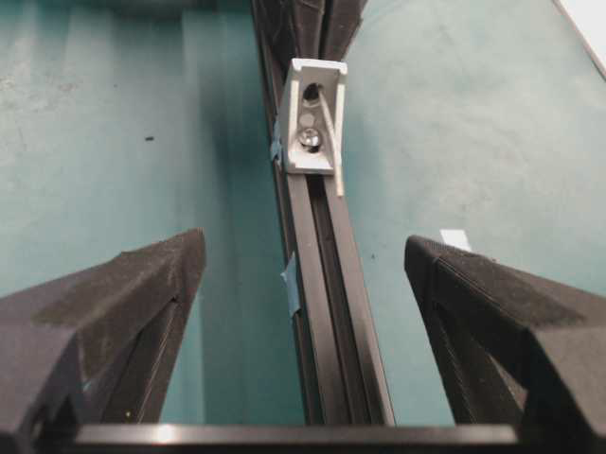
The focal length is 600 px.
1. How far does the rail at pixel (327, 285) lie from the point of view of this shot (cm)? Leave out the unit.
18.4
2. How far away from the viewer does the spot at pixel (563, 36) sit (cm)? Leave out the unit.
37.2
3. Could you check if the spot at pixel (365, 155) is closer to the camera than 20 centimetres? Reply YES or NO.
NO
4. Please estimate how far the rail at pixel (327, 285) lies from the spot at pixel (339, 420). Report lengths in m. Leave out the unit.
0.043
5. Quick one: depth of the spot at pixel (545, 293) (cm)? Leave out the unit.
10.9
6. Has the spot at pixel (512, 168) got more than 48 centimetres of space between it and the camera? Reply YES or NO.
NO
